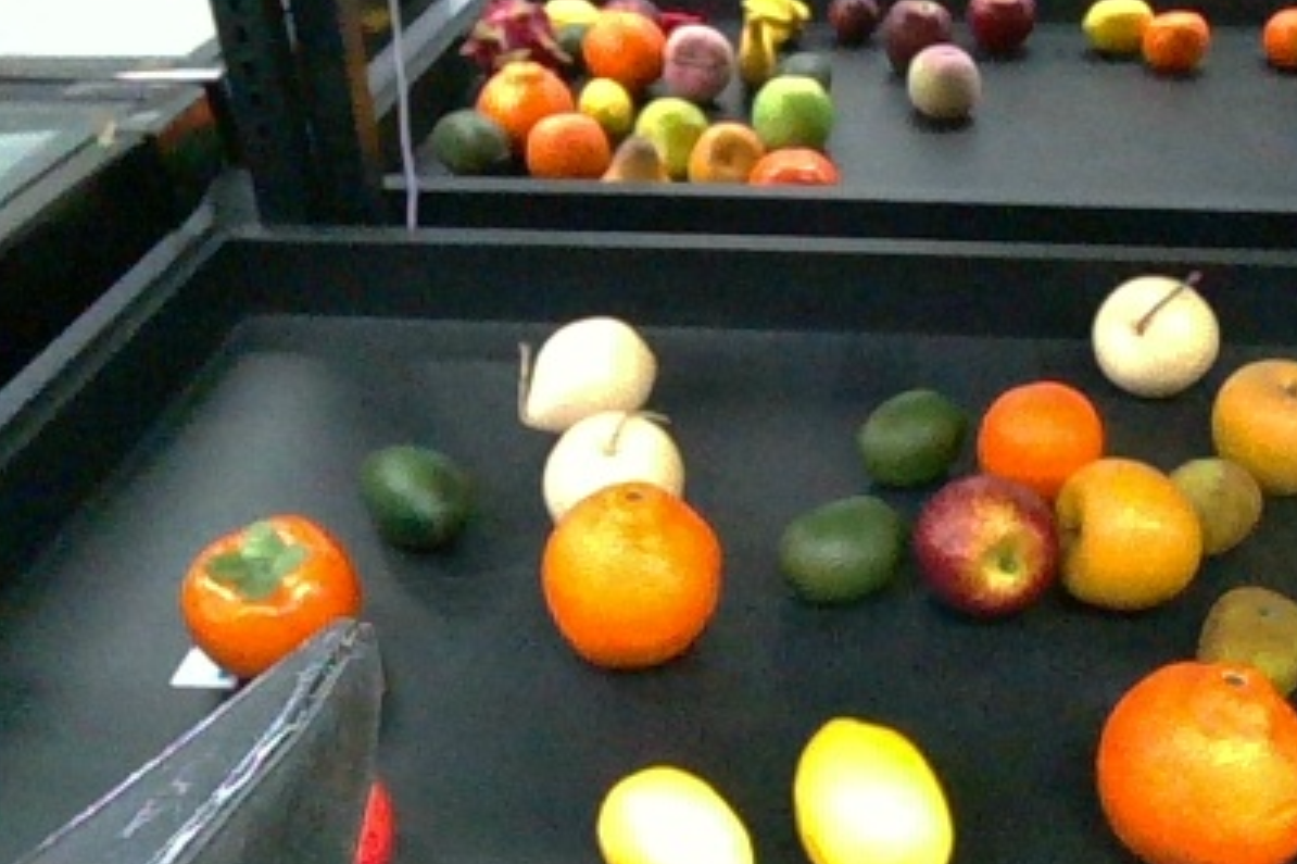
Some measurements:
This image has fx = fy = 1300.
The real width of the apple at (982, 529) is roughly 82 mm.
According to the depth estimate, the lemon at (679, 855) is 569 mm from the camera.
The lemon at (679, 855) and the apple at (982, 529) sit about 262 mm from each other.
